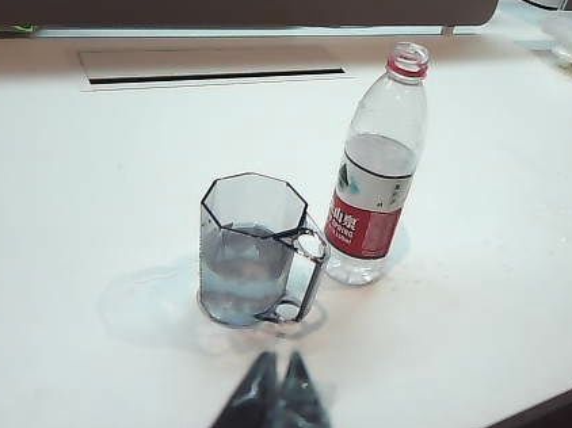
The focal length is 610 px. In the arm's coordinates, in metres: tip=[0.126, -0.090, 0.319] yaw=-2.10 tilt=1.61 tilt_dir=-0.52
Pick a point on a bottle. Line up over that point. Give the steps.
Bottle: at (388, 125)
Going straight down, the gripper lands: below the picture
Gap right in the picture ≈ 0.068 m
Gap up in the picture ≈ 0.370 m
Picture right, in the arm's axes = (cos(yaw), sin(yaw)) = (cos(-2.10), sin(-2.10)) = (-0.505, -0.863)
Picture up, in the arm's axes = (-sin(yaw), cos(yaw)) = (0.863, -0.505)
Move = gap right * picture right + gap up * picture up = 0.068 * (-0.505, -0.863) + 0.370 * (0.863, -0.505) = (0.285, -0.246) m
New position = tip + move = (0.126, -0.090) + (0.285, -0.246) = (0.411, -0.336) m
Length of the move = sqrt(0.285^2 + (-0.246)^2) = 0.376 m
Lined up before the move (within 0.02 m)? 0.376 >= 0.02, so no
